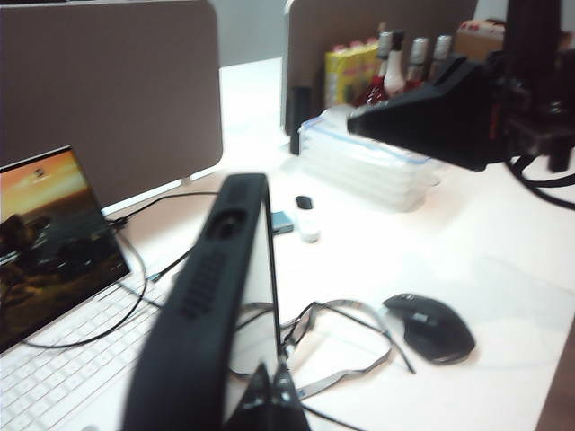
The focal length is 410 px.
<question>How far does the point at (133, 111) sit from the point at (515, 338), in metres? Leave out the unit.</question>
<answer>0.670</answer>
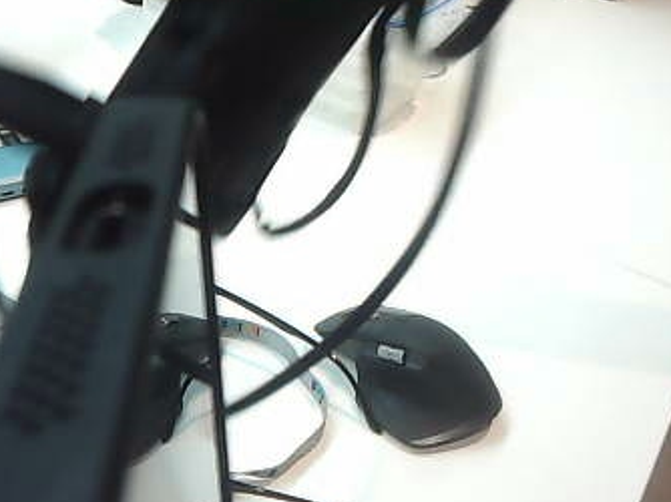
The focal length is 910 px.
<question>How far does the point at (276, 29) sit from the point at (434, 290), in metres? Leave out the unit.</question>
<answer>0.425</answer>
